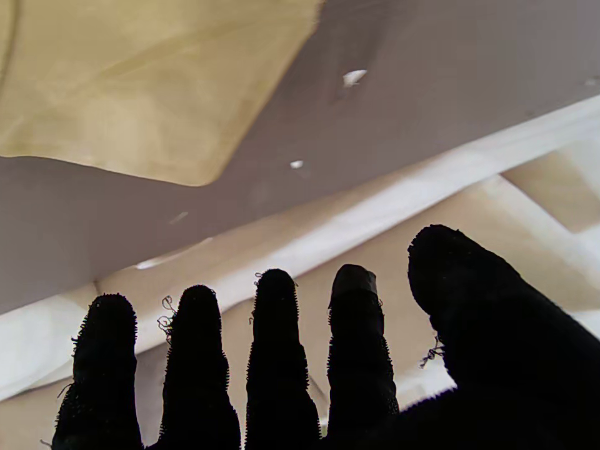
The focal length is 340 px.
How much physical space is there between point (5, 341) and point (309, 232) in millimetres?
566

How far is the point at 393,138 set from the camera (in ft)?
1.28

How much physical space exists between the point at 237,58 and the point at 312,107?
0.09 m

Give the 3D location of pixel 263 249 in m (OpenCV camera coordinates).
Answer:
(-0.061, 0.041, 0.560)

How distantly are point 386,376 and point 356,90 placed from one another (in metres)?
0.21

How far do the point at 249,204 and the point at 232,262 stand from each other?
169 millimetres

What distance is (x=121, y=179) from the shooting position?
0.819 feet

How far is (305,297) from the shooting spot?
0.54 m

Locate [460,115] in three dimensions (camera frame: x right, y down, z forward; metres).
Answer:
(0.180, -0.123, 0.401)

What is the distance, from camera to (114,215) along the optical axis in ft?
1.00

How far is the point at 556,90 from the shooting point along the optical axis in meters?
0.44

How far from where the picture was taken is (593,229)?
50.2 centimetres

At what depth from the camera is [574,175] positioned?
20.80 inches

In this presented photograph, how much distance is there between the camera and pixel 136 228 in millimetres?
358

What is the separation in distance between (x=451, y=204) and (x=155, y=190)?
43.2 centimetres

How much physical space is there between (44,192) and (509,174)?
0.58 m

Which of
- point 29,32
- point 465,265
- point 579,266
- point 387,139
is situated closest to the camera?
point 465,265

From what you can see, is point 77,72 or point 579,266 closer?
point 77,72

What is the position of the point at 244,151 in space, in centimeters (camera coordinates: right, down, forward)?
(-4.7, -6.1, 28.2)

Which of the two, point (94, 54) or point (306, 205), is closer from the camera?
point (94, 54)

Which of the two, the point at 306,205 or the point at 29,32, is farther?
the point at 306,205

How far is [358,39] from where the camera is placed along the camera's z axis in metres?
0.20

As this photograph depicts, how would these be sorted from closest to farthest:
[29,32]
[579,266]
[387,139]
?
[29,32], [387,139], [579,266]
